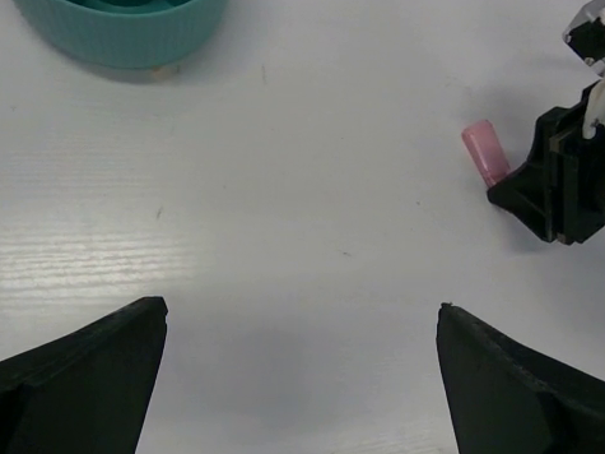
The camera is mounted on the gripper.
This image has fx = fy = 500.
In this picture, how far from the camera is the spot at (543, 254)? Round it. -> Around 18 in.
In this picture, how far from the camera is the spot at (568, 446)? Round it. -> Around 3 in.
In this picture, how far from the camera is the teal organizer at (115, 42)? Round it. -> Around 12 in.
